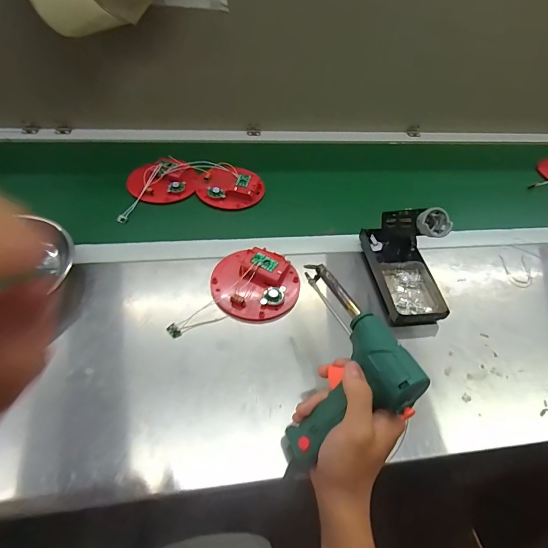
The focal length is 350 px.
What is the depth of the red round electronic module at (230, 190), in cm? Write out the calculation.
Endpoints: (196, 181), (264, 195)
True size ≈ 12.2 cm
Apparent size = sqrt((264 - 196)^2 + (195 - 181)^2) = 69 px
Depth = focal length * true size / apparent size = 350 * 12.2 / 69 = 61.9 cm
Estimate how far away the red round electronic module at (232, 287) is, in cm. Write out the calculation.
Endpoints: (167, 326), (295, 304)
True size ≈ 17.2 cm
Apparent size = sqrt((295 - 167)^2 + (326 - 304)^2) = 130 px
Depth = focal length * true size / apparent size = 350 * 17.2 / 130 = 46.3 cm
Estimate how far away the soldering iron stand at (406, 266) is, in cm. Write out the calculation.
Endpoints: (406, 209), (406, 326)
True size ≈ 16.0 cm
Apparent size = 326 - 209 = 117 px
Depth = focal length * true size / apparent size = 350 * 16.0 / 117 = 47.9 cm
